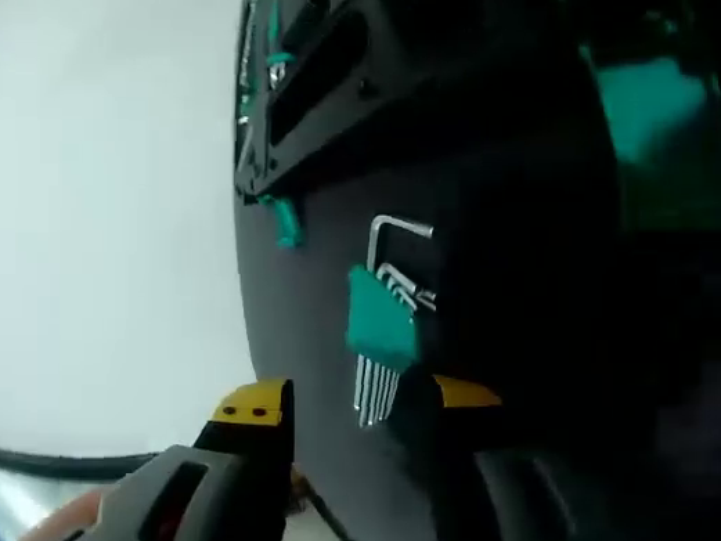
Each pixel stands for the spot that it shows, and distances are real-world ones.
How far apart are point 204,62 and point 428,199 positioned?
0.624 metres

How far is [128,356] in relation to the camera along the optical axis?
42.4cm

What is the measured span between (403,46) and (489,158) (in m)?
0.048

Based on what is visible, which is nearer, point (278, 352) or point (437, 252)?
point (437, 252)

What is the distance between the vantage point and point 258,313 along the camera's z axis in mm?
439

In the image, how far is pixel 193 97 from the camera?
0.441 meters

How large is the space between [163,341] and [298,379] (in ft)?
1.143

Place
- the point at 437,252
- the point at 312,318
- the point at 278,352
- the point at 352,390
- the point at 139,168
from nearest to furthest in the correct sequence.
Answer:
the point at 437,252
the point at 352,390
the point at 312,318
the point at 278,352
the point at 139,168

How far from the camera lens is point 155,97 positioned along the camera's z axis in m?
0.396

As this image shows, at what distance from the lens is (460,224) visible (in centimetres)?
10.6

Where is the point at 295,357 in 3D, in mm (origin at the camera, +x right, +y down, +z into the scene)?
(-70, 95, 304)

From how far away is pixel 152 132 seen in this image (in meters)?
0.410

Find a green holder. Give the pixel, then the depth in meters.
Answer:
(382,321), 0.131 meters

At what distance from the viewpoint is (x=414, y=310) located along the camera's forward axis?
13.3 cm

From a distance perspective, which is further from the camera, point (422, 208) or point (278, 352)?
point (278, 352)

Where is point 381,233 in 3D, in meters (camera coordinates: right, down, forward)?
(0.011, -0.019, 0.147)

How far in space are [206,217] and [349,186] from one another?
17.39 inches

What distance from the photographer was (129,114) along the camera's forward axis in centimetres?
37.1

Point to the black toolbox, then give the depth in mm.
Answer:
[486, 280], 99 mm
